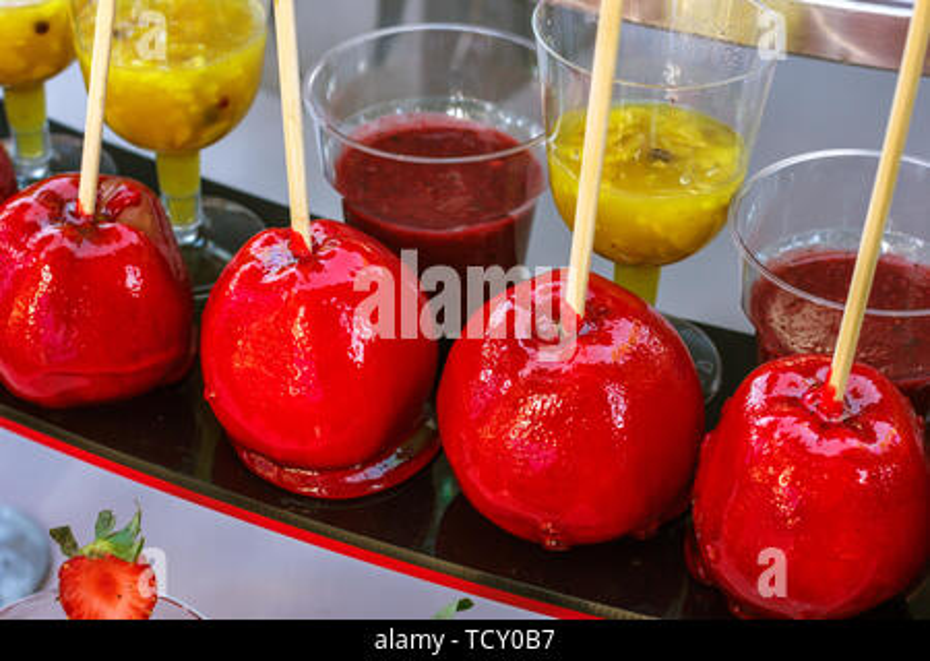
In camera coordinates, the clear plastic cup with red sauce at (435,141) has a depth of 65.9 centimeters.
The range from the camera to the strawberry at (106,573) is 53.1 centimeters.
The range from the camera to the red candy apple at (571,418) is 52.7 centimeters.
